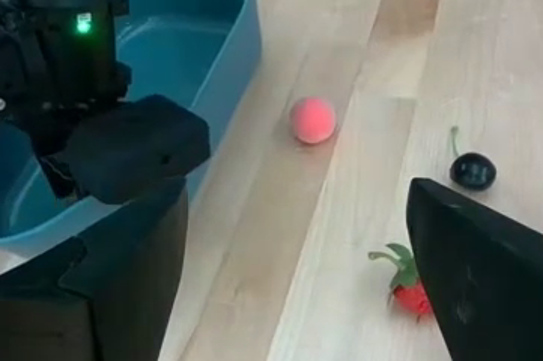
### The pink ball located at (312, 113) — how far ahead of the fingertips along the approach axis? [mm]
225 millimeters.

### How far sideways must you move the gripper to be aligned with the pink ball located at (312, 113)? [mm]
Right 30 millimeters.

